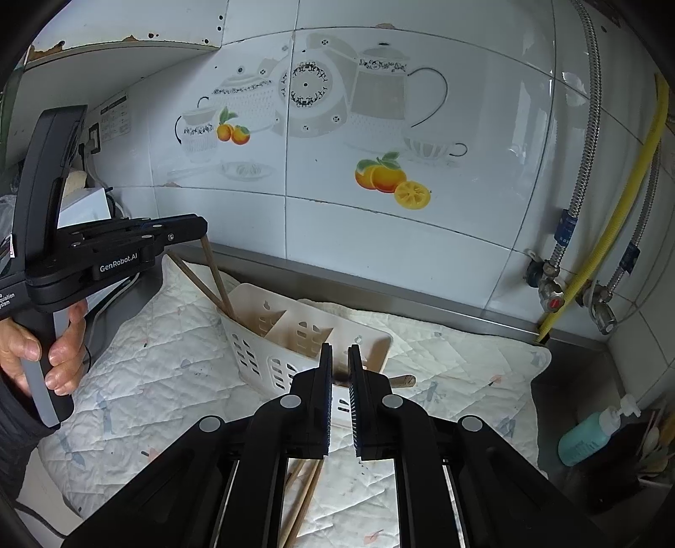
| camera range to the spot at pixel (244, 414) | 314 millimeters |
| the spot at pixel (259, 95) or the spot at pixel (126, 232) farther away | the spot at pixel (259, 95) |
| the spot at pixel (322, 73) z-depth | 242 millimeters |
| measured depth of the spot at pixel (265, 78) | 259 millimeters |
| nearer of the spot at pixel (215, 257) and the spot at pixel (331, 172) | the spot at pixel (331, 172) |
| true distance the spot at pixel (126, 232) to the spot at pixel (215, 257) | 337 millimeters |
